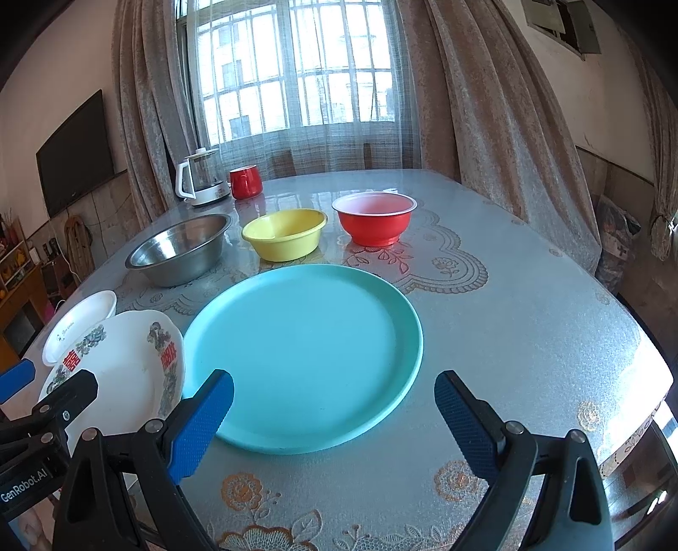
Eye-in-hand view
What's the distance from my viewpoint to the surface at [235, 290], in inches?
10.5 in
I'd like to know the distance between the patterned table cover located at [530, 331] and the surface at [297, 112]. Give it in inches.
50.1 in
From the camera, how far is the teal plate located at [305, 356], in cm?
19.8 cm
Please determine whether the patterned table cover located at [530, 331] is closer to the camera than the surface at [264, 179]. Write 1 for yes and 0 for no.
1
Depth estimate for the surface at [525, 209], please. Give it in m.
0.770 m
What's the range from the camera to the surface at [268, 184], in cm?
79.9 cm
